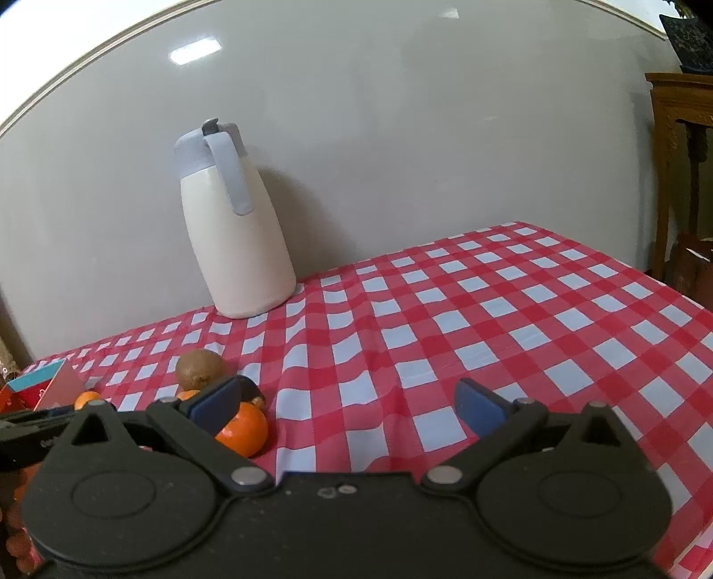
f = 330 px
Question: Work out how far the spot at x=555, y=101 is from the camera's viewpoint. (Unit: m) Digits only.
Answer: 0.478

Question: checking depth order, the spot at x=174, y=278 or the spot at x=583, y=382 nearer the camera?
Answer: spot at x=583, y=382

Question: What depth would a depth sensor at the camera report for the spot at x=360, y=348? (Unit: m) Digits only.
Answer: 0.309

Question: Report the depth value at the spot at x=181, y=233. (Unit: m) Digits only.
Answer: 0.502

